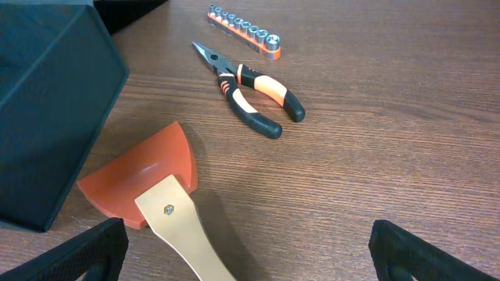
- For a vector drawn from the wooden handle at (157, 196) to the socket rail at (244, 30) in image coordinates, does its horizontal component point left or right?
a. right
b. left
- a.
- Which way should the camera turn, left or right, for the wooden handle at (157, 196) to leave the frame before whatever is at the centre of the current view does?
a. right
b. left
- a.
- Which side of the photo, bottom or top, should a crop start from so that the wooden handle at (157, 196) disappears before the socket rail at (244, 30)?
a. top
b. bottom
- b.
